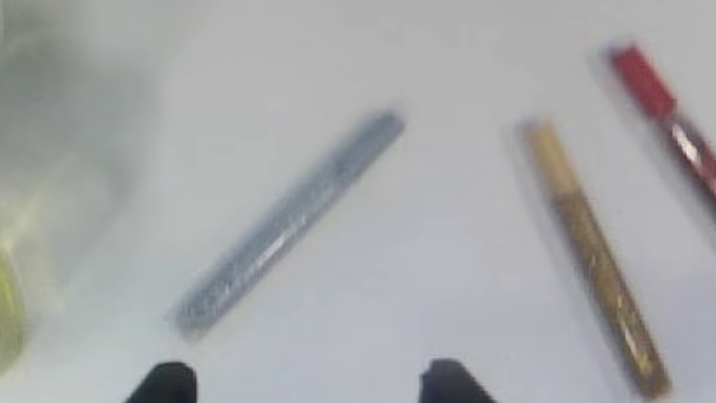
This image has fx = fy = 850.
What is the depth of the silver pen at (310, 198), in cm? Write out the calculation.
Physical size ~ 12.9 cm
Endpoints: (179, 330), (396, 113)
Size in the image = sqrt((396 - 179)**2 + (330 - 113)**2) = 307 px
Depth = focal length * physical size / size in the image = 850 * 12.9 / 307 = 35.7 cm
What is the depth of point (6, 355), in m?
0.332
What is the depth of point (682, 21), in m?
0.376
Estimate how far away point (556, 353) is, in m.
0.364
